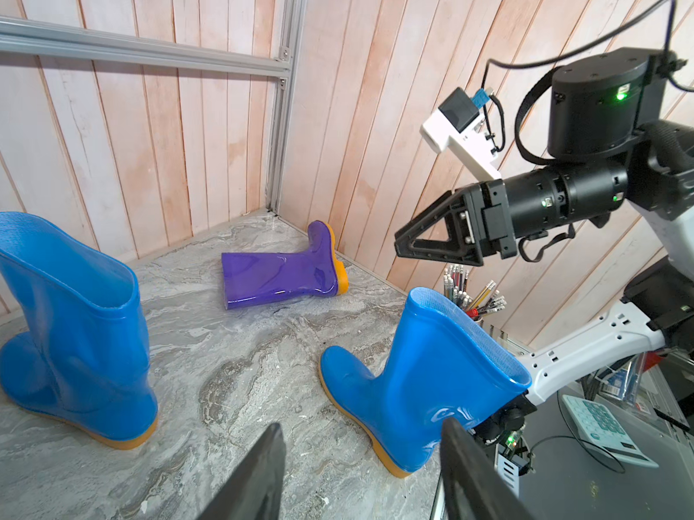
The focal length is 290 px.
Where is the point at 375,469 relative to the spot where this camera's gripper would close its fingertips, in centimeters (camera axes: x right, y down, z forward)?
(4.1, 25.7, 35.7)

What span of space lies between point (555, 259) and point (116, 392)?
0.822 metres

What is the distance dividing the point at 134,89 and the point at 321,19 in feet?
1.430

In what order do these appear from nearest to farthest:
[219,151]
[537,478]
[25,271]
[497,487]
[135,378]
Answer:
[497,487] < [25,271] < [135,378] < [537,478] < [219,151]

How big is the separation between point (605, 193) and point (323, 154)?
0.697m

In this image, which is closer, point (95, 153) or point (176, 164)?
point (95, 153)

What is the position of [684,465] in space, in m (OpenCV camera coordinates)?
(0.745, 0.423, 0.590)

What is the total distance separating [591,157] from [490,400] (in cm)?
25.3

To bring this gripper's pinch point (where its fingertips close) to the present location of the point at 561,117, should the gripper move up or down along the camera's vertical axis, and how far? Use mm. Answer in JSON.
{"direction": "up", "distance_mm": 163}

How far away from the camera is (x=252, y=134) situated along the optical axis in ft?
2.629

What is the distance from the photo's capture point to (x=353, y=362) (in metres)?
0.541

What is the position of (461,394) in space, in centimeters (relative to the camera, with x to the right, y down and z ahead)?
(14.1, 15.5, 34.8)

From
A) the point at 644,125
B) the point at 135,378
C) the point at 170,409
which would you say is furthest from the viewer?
the point at 170,409

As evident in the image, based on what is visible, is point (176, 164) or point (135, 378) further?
point (176, 164)

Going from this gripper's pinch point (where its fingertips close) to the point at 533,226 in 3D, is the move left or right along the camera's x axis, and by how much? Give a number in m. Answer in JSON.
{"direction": "right", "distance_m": 0.172}

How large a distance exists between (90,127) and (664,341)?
0.909m

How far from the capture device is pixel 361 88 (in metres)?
0.720

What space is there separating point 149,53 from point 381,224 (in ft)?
1.927

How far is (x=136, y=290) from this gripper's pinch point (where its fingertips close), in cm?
25.9

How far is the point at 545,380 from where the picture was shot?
1.407 feet

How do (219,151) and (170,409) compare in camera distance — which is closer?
(170,409)

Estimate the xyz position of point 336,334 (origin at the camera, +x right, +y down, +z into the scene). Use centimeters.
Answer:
(-2.1, 15.2, 63.4)

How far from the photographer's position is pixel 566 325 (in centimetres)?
70.3

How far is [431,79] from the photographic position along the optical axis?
0.645 m

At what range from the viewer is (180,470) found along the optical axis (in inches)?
15.56

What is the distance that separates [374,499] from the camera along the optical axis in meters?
0.420

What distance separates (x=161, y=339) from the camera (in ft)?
1.720
